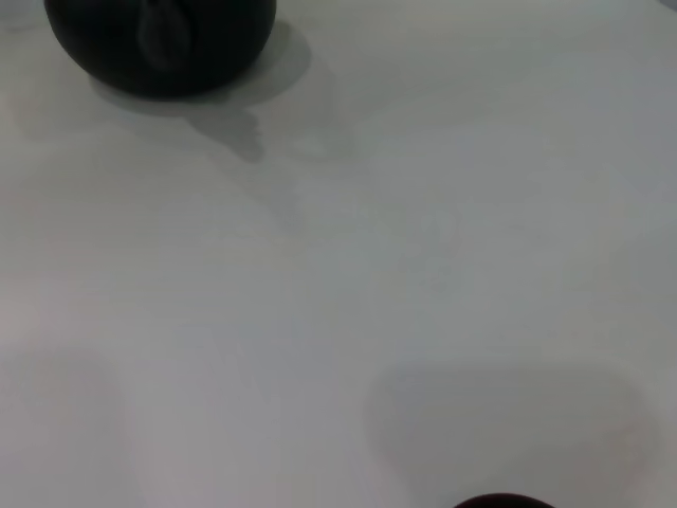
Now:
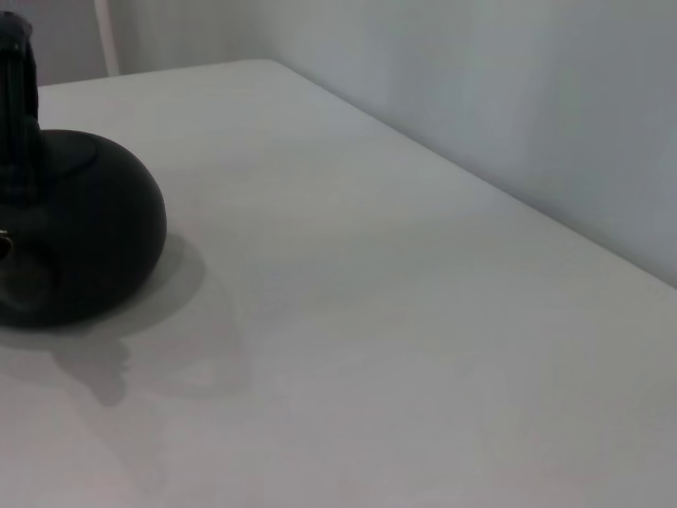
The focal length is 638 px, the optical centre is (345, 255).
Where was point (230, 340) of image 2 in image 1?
[345, 113]
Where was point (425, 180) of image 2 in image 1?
out of view
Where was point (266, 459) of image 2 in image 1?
[381, 210]
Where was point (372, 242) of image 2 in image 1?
[487, 31]
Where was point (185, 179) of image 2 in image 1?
out of view
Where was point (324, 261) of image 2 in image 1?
[436, 48]
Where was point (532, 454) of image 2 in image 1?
[636, 221]
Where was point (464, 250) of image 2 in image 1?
[585, 41]
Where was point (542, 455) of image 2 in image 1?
[646, 223]
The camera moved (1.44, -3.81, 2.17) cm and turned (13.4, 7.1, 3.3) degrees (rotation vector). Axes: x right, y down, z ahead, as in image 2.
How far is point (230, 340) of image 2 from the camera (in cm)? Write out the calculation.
Same point in image 1: (345, 113)
Lens distortion: small
Corrected for the turn = (345, 113) rotated by (-13.4, -7.1, -3.3) degrees = (262, 267)
Disparity in y = 267 - 340 = -73 px
Pixels from centre = 267 - 255 = 12 px
Depth = (focal length · move down - pixels from centre · move ahead) / disparity = (638 · (-3.81) - 12 · 2.17) / (-73) = (-2430.78 - 26.04) / (-73) = -2456.82 / (-73) = 33.7 cm
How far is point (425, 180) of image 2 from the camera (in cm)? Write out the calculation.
Same point in image 1: out of view, so can't triangulate
Estimated depth ≈ 49.9 cm
